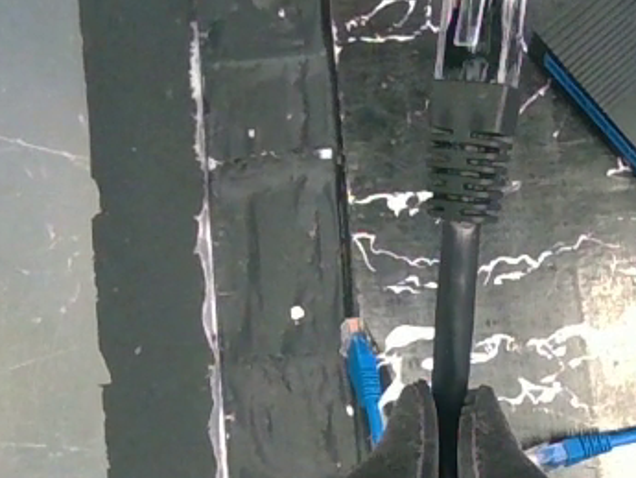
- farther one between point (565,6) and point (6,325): Point (6,325).
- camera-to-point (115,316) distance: 0.400m.
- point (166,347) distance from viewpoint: 0.393m.
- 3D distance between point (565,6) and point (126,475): 0.297m.
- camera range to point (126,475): 0.388m.
